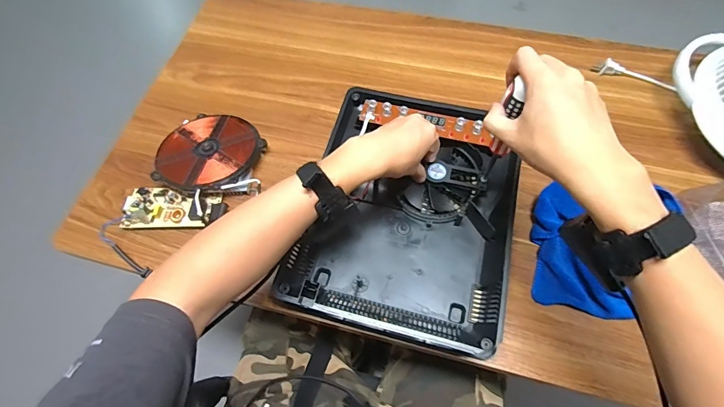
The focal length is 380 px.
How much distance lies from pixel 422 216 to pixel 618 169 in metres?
0.268

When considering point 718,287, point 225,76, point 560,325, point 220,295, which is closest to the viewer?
point 718,287

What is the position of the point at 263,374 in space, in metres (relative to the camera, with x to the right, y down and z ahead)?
(-0.164, 0.285, 0.636)

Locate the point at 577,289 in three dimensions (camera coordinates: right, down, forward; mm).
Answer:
(271, 108, 480)

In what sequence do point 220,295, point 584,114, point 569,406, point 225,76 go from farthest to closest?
point 569,406 → point 225,76 → point 220,295 → point 584,114

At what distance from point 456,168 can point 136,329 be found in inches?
16.50

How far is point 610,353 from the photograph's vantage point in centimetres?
46.0

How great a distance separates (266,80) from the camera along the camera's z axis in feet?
2.233

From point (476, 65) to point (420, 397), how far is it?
569 millimetres

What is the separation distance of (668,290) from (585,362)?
233 mm

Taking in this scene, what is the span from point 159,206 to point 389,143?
37.5 cm

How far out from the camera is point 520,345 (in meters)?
0.476

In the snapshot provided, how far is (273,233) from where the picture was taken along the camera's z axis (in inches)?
14.59

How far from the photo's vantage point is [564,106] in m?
0.318

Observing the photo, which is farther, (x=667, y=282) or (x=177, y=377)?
(x=177, y=377)

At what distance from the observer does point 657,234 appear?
0.885ft

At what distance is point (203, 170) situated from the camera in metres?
0.578

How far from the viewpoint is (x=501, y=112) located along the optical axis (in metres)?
0.376

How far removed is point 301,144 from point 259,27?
291 millimetres

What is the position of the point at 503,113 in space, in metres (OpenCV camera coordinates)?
(0.139, -0.088, 0.376)

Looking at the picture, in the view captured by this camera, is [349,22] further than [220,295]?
Yes

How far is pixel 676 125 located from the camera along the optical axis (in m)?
0.609

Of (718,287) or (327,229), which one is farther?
(327,229)
